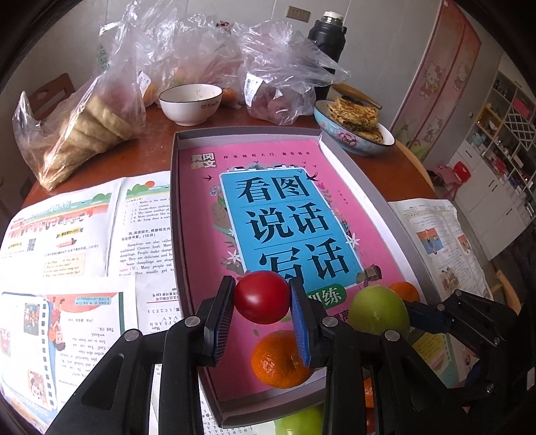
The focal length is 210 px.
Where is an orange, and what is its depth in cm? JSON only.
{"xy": [278, 366], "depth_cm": 10.1}
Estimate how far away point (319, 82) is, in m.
0.29
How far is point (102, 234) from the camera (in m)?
0.17
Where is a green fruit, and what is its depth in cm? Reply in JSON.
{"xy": [378, 310], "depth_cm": 10.2}
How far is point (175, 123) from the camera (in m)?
0.32
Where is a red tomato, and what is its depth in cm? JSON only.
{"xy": [263, 292], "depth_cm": 10.5}
